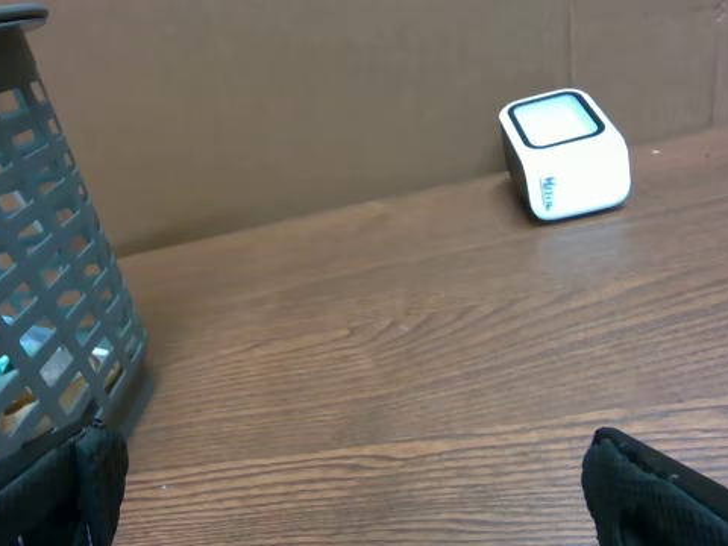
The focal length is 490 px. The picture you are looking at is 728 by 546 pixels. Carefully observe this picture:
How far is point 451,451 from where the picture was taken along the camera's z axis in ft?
0.944

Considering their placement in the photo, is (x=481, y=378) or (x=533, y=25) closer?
(x=481, y=378)

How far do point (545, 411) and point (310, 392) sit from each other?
16.1 cm

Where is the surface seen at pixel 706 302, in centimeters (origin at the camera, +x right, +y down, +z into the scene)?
(22.9, 2.0, 33.5)

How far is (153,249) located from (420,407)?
52.5 centimetres

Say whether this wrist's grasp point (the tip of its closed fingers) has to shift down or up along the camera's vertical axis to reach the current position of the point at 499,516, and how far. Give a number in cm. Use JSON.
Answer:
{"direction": "down", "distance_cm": 8.8}

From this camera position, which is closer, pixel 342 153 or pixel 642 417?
pixel 642 417

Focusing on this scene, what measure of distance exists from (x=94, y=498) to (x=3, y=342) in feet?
0.755

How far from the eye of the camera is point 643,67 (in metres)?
0.535

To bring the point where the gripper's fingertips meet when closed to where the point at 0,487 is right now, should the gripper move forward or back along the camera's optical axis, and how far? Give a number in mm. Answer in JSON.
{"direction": "back", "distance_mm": 30}

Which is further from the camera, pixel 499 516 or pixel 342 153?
pixel 342 153

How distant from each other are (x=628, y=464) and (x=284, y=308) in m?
0.401

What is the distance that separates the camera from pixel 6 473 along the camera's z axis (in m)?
0.068

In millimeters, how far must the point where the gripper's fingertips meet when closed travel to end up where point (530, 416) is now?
229

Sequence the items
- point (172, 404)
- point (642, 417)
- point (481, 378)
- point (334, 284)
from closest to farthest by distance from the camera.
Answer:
point (642, 417)
point (481, 378)
point (172, 404)
point (334, 284)

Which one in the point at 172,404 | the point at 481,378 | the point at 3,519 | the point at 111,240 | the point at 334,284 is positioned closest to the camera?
the point at 3,519

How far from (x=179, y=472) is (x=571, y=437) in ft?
0.809

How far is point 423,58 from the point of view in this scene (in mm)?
543

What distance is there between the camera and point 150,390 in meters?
0.409

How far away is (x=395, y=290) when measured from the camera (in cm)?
44.3

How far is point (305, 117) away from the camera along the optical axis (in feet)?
1.928

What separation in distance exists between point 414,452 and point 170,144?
1.661 feet

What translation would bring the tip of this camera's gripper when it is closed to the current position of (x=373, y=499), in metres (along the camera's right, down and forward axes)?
(0.009, 0.092, 0.178)

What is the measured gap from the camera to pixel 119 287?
1.244 ft

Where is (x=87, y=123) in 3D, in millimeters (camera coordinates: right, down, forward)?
(-352, -190, 612)

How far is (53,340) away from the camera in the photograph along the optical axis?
30.1cm

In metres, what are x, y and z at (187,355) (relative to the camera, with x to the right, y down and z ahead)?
(-0.160, 0.075, 0.439)
